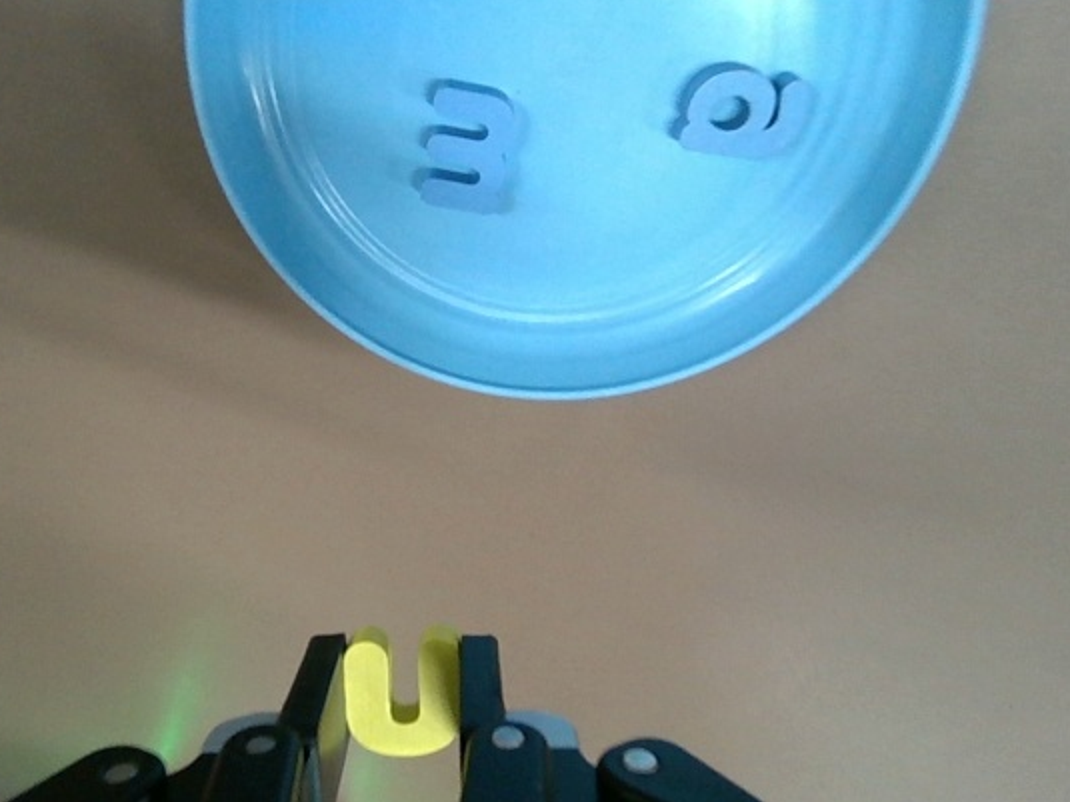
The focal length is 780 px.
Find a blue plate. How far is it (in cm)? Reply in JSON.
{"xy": [563, 153], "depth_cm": 22.7}
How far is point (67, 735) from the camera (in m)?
0.499
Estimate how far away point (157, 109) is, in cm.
23.5
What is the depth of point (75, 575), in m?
0.388
